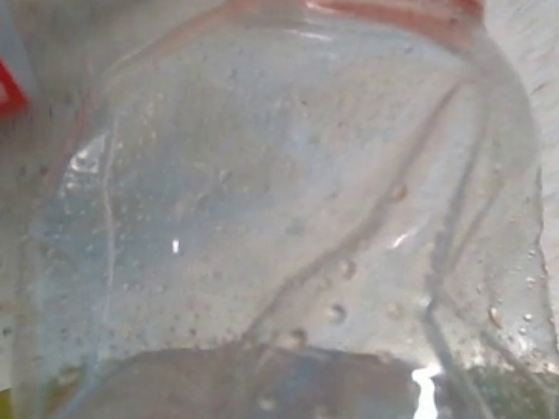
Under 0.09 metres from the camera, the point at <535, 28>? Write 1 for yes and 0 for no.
0
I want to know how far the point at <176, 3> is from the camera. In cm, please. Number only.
16.9
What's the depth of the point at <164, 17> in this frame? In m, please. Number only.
0.168
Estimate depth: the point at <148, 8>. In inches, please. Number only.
6.6
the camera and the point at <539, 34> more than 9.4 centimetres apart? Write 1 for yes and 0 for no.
1
